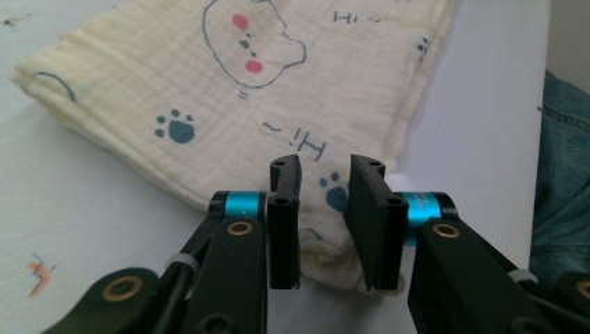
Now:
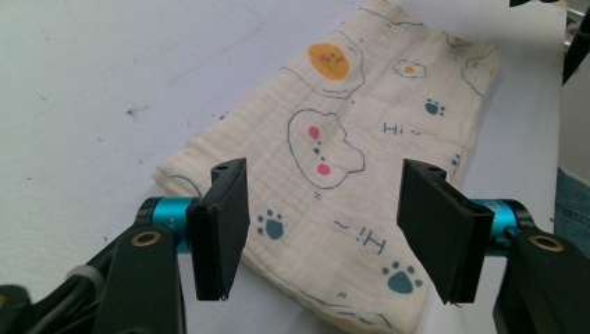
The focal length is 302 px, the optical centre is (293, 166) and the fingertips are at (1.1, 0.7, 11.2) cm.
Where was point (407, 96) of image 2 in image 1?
out of view
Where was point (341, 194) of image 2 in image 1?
[274, 92]
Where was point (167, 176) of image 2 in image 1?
[29, 75]
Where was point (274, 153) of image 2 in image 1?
[184, 45]
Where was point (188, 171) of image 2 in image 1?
[55, 67]
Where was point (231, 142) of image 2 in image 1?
[121, 31]
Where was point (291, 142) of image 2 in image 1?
[207, 32]
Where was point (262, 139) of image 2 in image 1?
[166, 29]
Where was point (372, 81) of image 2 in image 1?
out of view
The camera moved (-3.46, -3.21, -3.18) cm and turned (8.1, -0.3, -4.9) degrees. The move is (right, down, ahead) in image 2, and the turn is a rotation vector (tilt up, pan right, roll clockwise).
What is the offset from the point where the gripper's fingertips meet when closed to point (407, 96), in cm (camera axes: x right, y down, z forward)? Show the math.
Same point in image 1: out of view, so can't triangulate
Estimated depth ≈ 24.4 cm
Right of the camera = (x - centre x) × depth / focal length = (407 - 293) × 24.4 / 302 = 9.2 cm
Down from the camera = (y - centre y) × depth / focal length = (96 - 166) × 24.4 / 302 = -5.7 cm
From the fingertips = (right, down, depth) - fingertips = (9.2, -5.7, 24.4) - (1.1, 0.7, 11.2) = (8.1, -6.4, 13.2) cm
Between the fingers? no
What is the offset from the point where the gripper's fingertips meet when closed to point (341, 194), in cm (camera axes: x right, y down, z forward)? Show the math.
Same point in image 1: (274, 92)
Lens distortion: small
Without the rotation = (274, 92) rotated by (-8.1, 0.3, 4.9) degrees = (280, 135)
Parallax in x = 280 - 341 = -61 px
Pixels from centre = 280 - 293 = -13 px
Depth = (focal length × move right - pixels from centre × move ahead) / parallax = (302 × (-3.46) - (-13) × (-3.18)) / (-61) = (-1044.92 - 41.34) / (-61) = -1086.26 / (-61) = 17.8 cm
Right of the camera = (x - centre x) × depth / focal length = (341 - 293) × 17.8 / 302 = 2.8 cm
Down from the camera = (y - centre y) × depth / focal length = (194 - 166) × 17.8 / 302 = 1.7 cm
From the fingertips = (right, down, depth) - fingertips = (2.8, 1.7, 17.8) - (1.1, 0.7, 11.2) = (1.7, 1.0, 6.6) cm
Between the fingers? no
